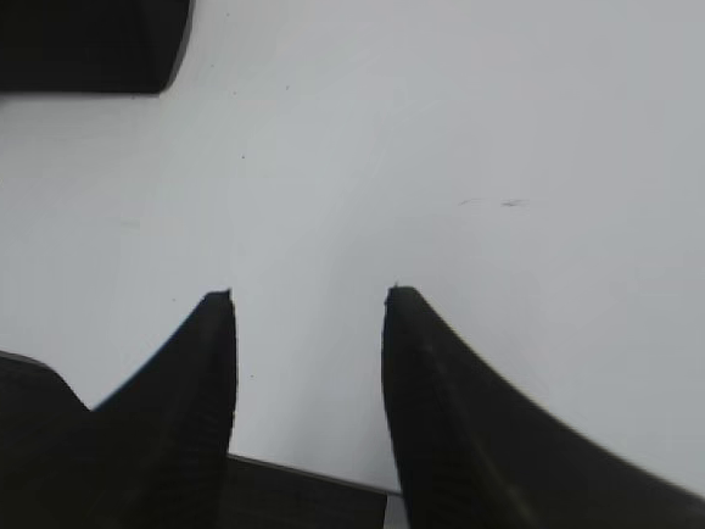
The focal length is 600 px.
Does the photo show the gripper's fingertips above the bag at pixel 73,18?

no

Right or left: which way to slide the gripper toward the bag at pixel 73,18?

left

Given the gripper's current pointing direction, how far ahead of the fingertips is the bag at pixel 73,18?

28.8 centimetres

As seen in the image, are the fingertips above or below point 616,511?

above

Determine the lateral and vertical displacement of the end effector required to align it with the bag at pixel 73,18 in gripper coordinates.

left: 14.0 centimetres / up: 3.0 centimetres

